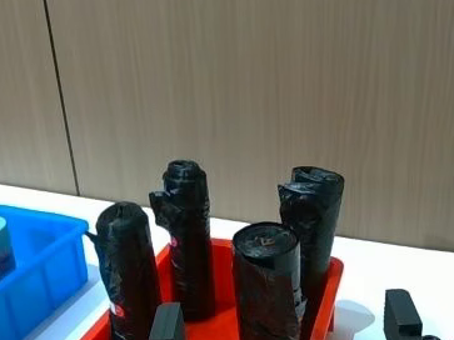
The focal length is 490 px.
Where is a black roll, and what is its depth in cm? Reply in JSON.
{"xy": [179, 206], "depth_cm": 44.1}
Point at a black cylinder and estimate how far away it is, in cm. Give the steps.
Pixel: (270, 305)
Opposite edges: (238, 320), (301, 315)
Size in pixels = √((301 − 238)² + (320 − 315)²) = 63 px
Physical size ≈ 4.3 cm
Depth = focal length × physical size / size in pixels = 490 × 4.3 / 63 = 33.4 cm
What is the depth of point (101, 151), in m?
0.717
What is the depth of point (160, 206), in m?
0.442
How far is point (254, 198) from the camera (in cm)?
66.9
